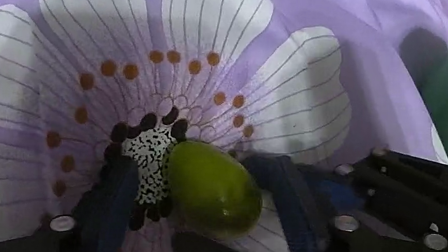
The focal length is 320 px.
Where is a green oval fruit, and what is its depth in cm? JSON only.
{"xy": [214, 193], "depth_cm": 11.2}
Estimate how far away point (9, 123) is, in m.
0.097
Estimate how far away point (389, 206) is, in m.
0.117
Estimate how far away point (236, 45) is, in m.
0.151
